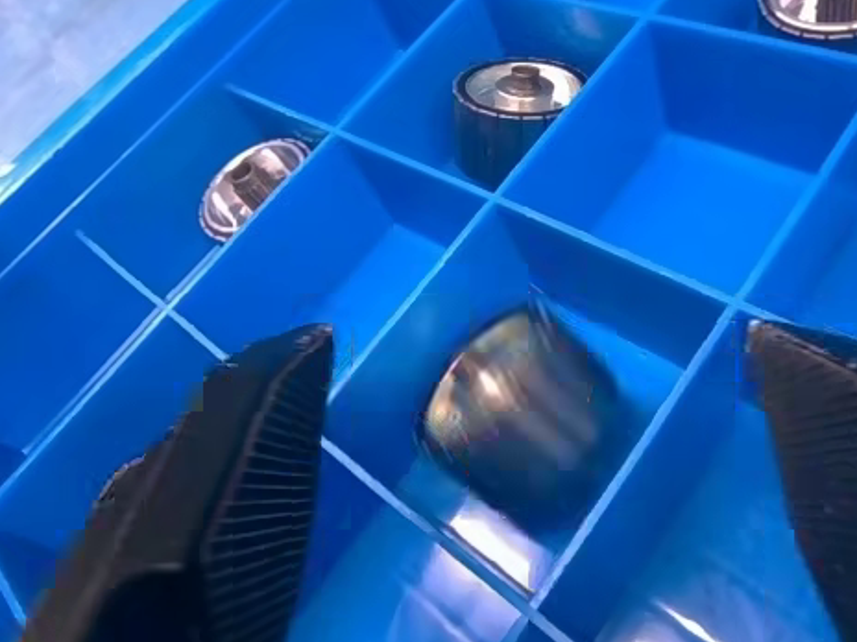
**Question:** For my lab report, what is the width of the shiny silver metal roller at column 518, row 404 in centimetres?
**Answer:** 3.4

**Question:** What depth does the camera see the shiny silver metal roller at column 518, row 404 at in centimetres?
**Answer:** 13.1

